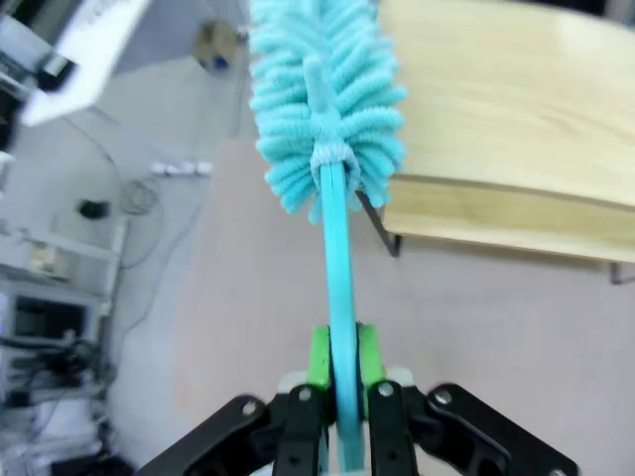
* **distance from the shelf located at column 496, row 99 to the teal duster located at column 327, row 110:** 19 cm
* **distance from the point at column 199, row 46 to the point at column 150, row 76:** 64 cm
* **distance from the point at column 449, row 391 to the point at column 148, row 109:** 255 cm
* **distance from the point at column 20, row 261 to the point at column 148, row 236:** 137 cm
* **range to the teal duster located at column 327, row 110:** 13 cm
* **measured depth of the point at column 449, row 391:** 9 cm
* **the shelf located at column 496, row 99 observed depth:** 24 cm
